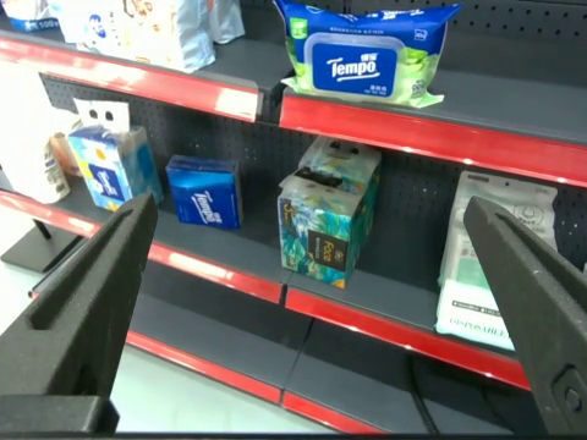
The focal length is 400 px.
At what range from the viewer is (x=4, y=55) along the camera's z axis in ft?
2.13

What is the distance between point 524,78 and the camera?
52.6cm

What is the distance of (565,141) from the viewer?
0.42m

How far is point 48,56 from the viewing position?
0.61 meters

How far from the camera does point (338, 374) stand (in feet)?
3.27

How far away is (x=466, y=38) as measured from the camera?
0.63 meters

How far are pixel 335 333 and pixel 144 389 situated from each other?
53.7 cm

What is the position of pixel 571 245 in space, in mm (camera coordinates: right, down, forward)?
(547, 50, 806)

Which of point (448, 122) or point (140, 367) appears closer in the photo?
point (448, 122)

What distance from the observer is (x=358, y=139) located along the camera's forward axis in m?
0.49

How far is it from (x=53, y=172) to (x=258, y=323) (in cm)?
63.0

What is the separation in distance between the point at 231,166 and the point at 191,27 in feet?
1.03

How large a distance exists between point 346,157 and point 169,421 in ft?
2.64

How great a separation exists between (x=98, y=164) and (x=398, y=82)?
64.1 centimetres

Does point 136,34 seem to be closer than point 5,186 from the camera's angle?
Yes

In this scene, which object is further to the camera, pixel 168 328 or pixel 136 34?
pixel 168 328

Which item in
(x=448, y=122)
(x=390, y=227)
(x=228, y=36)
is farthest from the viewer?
(x=390, y=227)

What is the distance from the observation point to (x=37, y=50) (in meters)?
0.62

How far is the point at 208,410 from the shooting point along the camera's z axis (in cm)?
103.2

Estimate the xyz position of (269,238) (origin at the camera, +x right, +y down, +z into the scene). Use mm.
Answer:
(-51, 41, 856)

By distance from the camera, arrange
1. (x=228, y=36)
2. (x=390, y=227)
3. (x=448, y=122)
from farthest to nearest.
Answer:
1. (x=390, y=227)
2. (x=228, y=36)
3. (x=448, y=122)

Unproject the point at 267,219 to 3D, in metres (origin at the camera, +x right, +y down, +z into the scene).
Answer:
(-0.059, -0.001, 0.902)

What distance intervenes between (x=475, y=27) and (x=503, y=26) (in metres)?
0.04
